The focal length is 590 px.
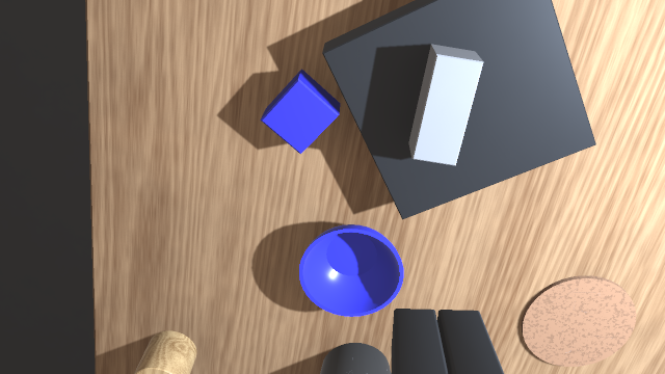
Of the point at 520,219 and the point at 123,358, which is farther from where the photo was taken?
the point at 123,358

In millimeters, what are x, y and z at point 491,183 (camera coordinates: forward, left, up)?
(411, -112, 3)

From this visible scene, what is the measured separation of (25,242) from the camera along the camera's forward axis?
5.300 ft

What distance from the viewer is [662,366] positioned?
1.689 ft

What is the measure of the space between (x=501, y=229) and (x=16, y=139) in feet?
4.56

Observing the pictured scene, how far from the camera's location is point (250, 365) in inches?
21.04

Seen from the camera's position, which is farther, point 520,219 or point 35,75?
point 35,75

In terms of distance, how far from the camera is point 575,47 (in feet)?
1.31

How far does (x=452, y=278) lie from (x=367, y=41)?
0.713ft

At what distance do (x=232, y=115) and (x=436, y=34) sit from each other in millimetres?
159

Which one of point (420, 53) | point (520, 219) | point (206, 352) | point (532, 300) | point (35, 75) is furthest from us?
point (35, 75)

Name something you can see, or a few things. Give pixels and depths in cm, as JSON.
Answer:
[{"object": "coaster", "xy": [578, 321], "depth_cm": 49.3}, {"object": "block", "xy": [445, 104], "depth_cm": 35.7}, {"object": "cylinder", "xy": [167, 354], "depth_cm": 49.4}, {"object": "bowl", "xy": [351, 270], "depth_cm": 48.1}, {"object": "box", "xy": [507, 105], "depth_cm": 38.6}]

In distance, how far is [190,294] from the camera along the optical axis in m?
0.50

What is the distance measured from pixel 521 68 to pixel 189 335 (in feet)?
1.17

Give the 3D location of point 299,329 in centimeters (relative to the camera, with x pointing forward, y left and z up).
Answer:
(51.5, 2.9, -12.5)

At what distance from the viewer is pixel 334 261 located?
478 millimetres

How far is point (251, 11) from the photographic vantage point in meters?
0.40

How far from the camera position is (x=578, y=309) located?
1.600 feet
